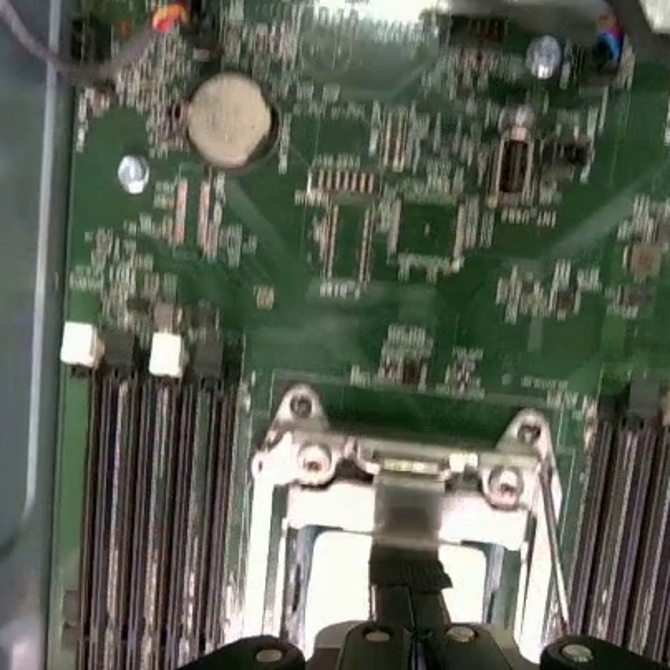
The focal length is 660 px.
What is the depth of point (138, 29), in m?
0.157
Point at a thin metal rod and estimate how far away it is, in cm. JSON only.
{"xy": [554, 539], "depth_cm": 16.1}
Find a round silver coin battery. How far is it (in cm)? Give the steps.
Location: (231, 121)
Endpoints: (201, 78), (256, 159)
Size in pixels = √((256 - 201)² + (159 - 78)²) = 98 px
Physical size ≈ 2.2 cm
Distance = focal length × physical size / size in pixels = 660 × 2.2 / 98 = 14.8 cm
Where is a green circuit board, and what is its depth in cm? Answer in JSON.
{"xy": [408, 233], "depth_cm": 15.7}
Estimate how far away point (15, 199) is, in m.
0.147
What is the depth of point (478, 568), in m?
0.157
